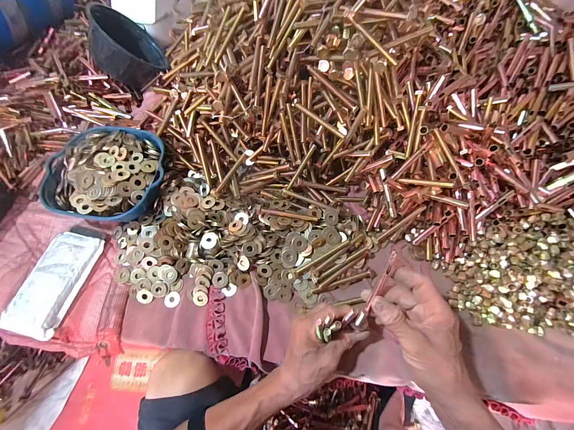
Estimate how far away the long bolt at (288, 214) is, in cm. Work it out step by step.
Endpoints: (259, 210), (318, 219)
Real size ≈ 10.3 cm
Size in pixels = √((318 − 259)² + (219 − 210)²) = 60 px
Focal length ≈ 260 px
Depth = focal length × real size / size in pixels = 260 × 10.3 / 60 = 44.6 cm
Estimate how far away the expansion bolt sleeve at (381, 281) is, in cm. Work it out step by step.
Endpoints: (397, 253), (367, 313)
Real size ≈ 8.2 cm
Size in pixels = √((397 − 367)² + (313 − 253)²) = 67 px
Depth = focal length × real size / size in pixels = 260 × 8.2 / 67 = 31.8 cm
